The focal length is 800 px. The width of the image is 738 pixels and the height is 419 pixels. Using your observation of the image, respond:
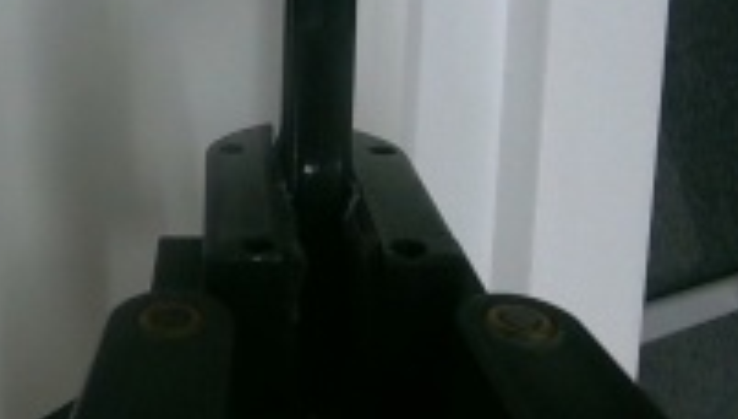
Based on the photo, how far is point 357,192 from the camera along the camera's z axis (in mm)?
94

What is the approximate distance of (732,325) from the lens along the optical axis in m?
1.81

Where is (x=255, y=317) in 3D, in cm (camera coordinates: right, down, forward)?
(-1.1, 1.1, 7.9)

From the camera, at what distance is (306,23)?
86 mm

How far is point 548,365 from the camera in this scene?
0.236ft

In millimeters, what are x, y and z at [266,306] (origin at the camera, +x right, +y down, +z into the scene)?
(-10, 10, 79)

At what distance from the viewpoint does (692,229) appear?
65.90 inches

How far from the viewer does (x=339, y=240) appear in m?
0.09

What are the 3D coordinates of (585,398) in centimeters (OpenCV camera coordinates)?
(1.7, 1.5, 6.8)

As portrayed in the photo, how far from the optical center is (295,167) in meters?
0.09

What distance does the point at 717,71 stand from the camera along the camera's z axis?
5.442 ft

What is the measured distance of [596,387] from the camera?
2.73 inches
